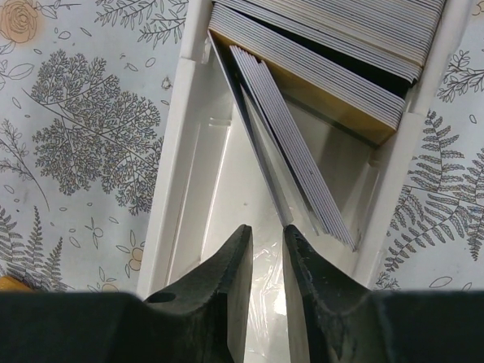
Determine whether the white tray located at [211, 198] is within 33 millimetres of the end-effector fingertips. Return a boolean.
False

